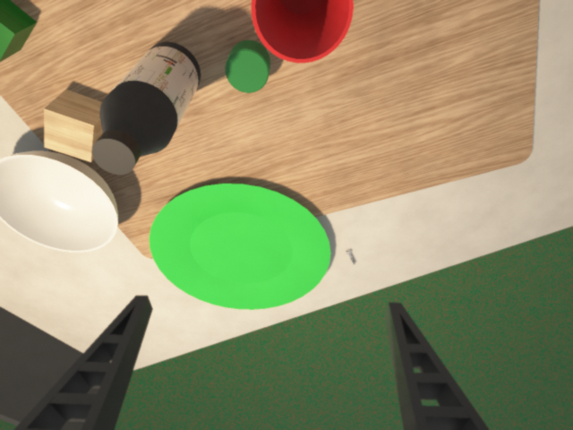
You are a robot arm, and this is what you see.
What's the camera depth reading for the bottle near (146, 107)? Reply in plain English.
Depth: 11.4 inches.
Distance from camera: which is greater, the cylinder near (248, 66) or the bolt near (349, 253)? Reply in plain English.
It would be the bolt.
Which one is closer to the lens, the bowl near (56, 202) or the block near (72, 124), in this image? Reply in plain English.
I'd say the block.
Taking pixel (513, 143) as the closer one, how much farther is pixel (172, 299)? Reply in plain English.
by 8.6 inches
Checking: how far is pixel (301, 56) from my camera right now? Reply in plain English.
It's about 11.7 inches away.
